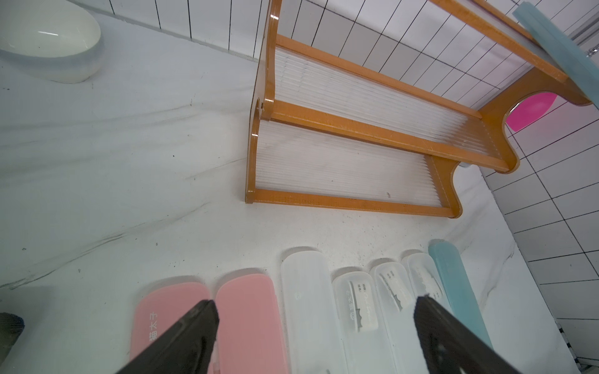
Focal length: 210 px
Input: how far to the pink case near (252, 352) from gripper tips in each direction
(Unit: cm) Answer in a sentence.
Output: It needs 6.8 cm left, 19.5 cm down and 8.0 cm forward.
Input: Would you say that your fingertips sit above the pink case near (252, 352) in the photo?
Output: Yes.
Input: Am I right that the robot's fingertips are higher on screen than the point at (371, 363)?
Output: Yes.
